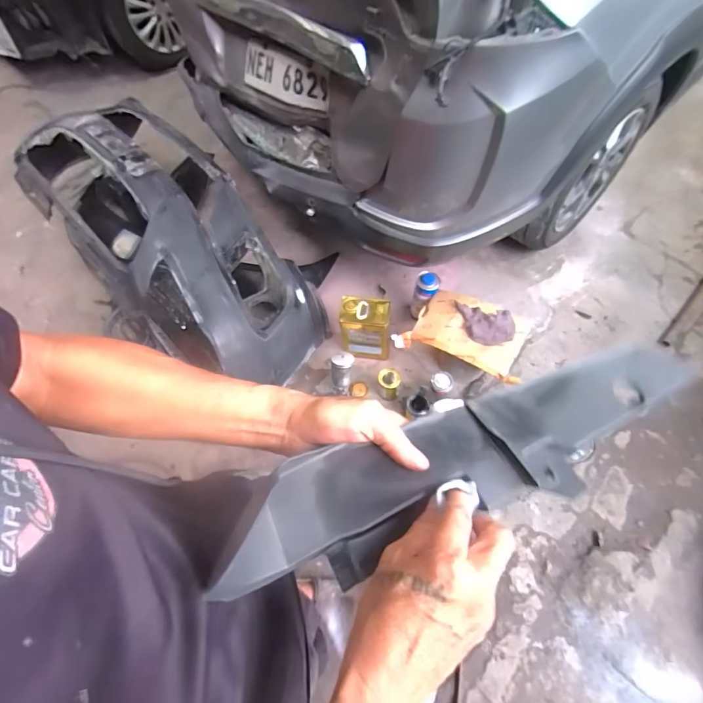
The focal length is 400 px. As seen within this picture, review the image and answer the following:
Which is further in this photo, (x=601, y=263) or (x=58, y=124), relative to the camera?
(x=601, y=263)

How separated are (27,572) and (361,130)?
1.157 metres

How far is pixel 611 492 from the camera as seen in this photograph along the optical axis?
3.982 ft

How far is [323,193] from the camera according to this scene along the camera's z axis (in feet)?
3.880

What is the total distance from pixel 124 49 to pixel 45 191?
137.1cm

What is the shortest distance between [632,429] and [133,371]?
1.469 m

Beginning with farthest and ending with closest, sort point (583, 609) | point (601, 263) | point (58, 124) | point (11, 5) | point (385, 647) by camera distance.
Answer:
point (11, 5) → point (601, 263) → point (58, 124) → point (583, 609) → point (385, 647)

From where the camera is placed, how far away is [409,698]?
0.787ft

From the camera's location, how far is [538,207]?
47.02 inches

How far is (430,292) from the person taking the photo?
53.37 inches

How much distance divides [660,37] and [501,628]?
60.07 inches

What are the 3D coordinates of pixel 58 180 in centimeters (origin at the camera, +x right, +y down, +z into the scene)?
(-109.4, -63.7, 148.7)

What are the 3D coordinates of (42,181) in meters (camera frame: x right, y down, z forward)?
(-1.050, -0.579, 1.357)

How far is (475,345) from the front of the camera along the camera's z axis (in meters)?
1.235

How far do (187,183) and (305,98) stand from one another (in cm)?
69.5

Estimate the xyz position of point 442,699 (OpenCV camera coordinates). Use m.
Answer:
(0.230, 0.881, 1.011)

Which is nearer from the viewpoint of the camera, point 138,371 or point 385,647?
point 385,647

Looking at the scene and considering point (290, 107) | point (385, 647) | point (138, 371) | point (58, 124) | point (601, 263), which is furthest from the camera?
point (601, 263)

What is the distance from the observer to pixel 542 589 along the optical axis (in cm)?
109.8

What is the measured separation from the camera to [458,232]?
1109mm

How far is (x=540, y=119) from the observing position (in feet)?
2.828

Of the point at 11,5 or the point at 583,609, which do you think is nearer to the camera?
the point at 583,609

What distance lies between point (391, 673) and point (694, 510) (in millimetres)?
1382
